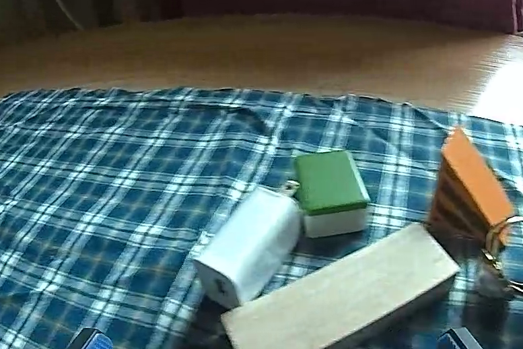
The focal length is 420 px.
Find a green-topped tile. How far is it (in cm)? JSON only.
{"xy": [332, 191], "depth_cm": 18.5}
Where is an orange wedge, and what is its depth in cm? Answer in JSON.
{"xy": [469, 191], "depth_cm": 16.6}
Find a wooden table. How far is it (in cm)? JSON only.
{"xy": [206, 50], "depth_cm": 35.3}
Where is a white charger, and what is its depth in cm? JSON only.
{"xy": [250, 246], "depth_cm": 15.3}
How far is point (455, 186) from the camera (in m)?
0.168
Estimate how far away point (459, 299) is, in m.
0.158
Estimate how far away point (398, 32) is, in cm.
36.0
